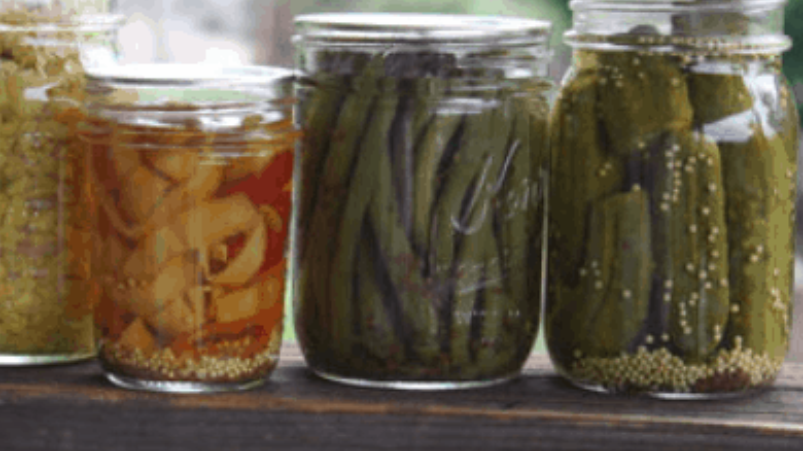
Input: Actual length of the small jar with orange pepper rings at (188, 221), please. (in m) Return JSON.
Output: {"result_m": 0.101}
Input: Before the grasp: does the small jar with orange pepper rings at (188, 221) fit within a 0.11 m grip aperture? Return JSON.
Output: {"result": true}
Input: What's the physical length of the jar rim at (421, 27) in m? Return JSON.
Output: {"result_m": 0.082}
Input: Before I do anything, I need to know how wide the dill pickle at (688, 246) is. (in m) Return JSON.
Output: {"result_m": 0.022}
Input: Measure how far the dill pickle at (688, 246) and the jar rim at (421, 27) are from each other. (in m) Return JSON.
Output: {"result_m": 0.109}
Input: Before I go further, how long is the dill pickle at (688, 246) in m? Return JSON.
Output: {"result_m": 0.071}
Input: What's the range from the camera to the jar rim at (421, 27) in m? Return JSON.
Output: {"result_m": 0.753}
